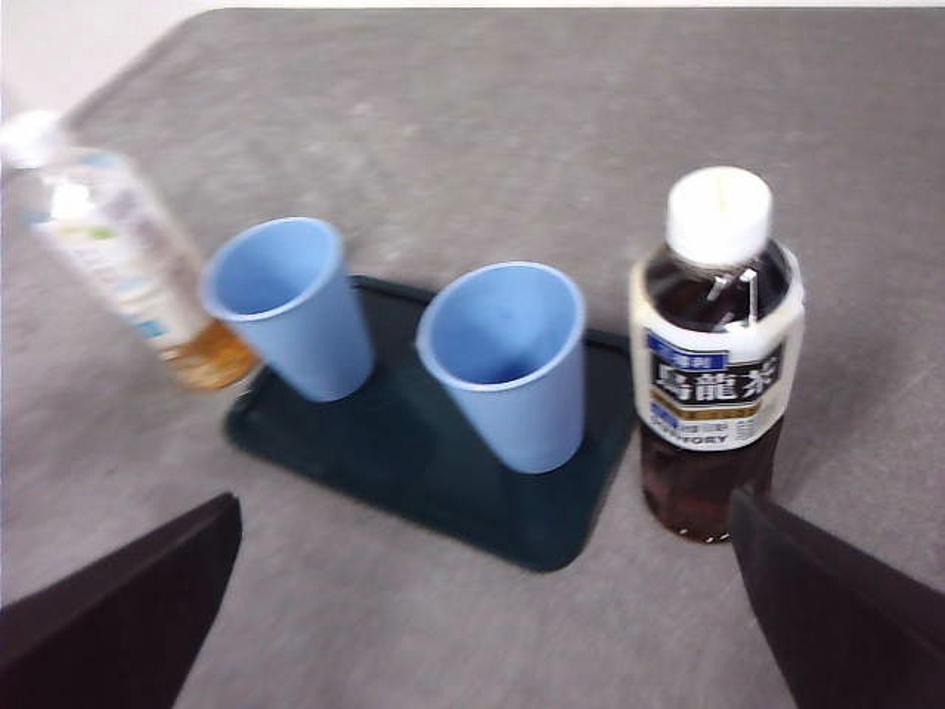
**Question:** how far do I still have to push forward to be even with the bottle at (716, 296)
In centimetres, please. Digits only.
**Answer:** 11.3

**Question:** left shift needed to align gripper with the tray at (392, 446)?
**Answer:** Yes.

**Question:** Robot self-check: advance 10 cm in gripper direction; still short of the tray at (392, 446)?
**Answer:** Yes.

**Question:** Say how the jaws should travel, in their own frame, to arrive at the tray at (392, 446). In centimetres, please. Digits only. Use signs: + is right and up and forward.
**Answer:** -5.9, -13.8, +27.0

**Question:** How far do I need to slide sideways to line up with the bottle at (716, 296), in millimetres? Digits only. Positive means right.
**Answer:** +78

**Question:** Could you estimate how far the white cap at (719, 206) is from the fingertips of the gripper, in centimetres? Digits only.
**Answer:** 14.1

